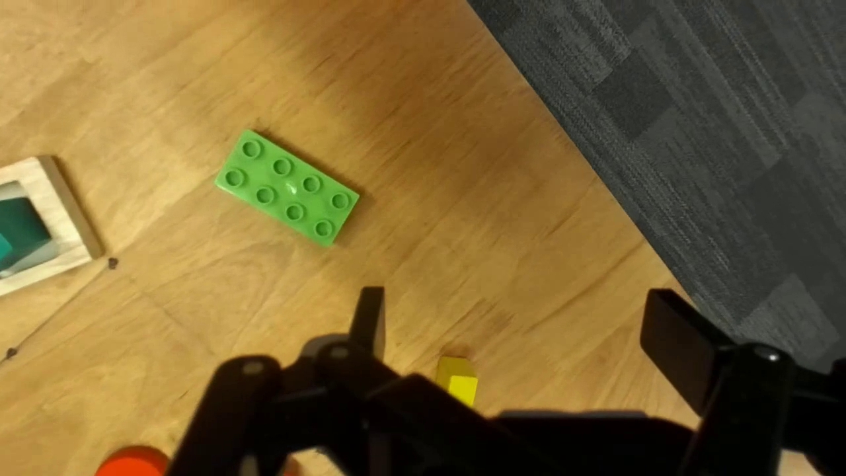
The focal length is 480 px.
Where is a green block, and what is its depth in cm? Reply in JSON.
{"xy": [266, 176], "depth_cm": 23.4}
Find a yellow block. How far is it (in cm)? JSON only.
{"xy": [457, 379], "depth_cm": 25.5}
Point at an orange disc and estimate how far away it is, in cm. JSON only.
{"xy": [139, 457], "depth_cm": 25.6}
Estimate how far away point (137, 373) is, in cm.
25.7
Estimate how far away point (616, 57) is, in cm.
109.6
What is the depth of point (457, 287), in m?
0.28
